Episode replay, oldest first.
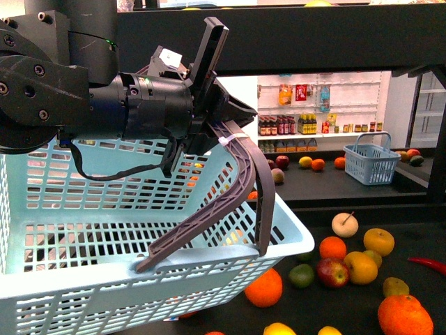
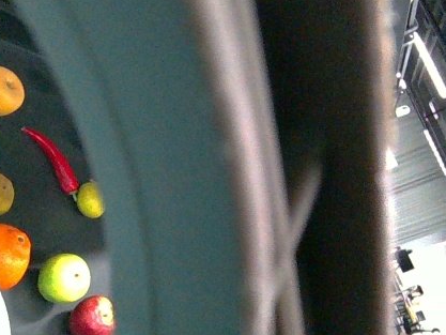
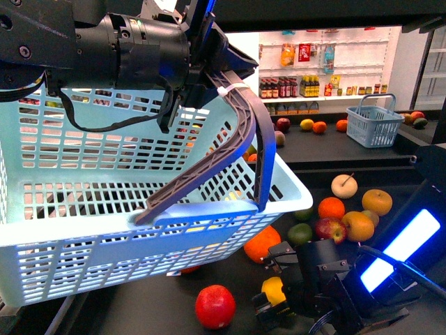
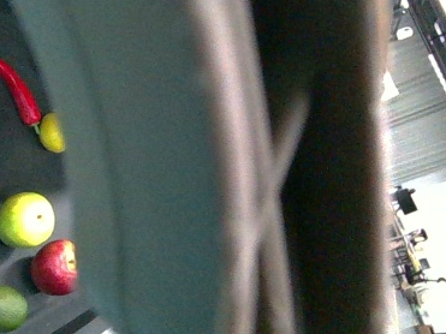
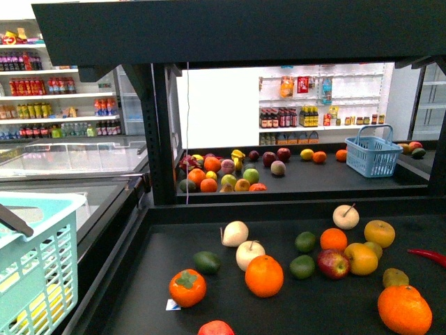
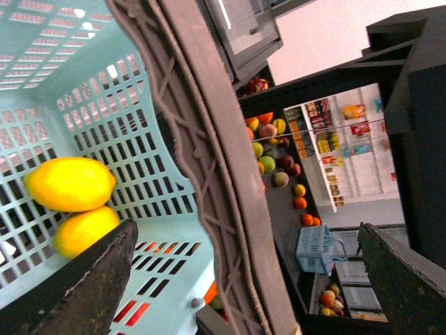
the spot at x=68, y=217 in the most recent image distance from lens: 13.5 inches
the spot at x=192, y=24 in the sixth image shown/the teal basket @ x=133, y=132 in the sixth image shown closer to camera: the spot at x=192, y=24 in the sixth image shown
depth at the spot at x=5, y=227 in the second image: 22.2 inches
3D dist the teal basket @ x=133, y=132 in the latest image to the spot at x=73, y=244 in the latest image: 5.5 inches
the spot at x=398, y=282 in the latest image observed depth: 3.2 inches
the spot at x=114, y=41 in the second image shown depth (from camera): 2.4 inches
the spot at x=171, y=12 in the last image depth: 3.3 inches
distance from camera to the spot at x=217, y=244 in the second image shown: 2.5 inches
